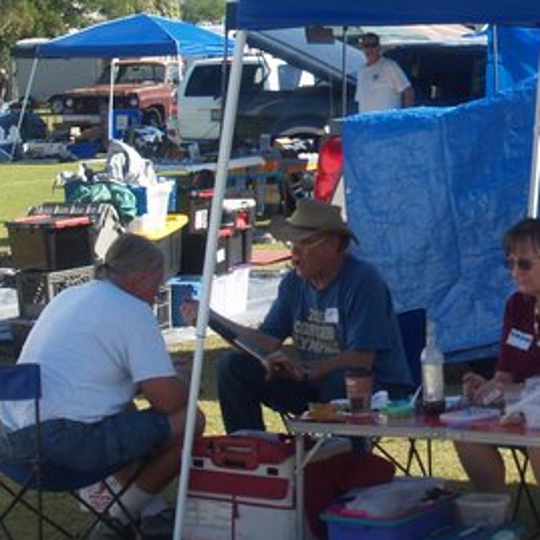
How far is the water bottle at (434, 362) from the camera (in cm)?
588.3
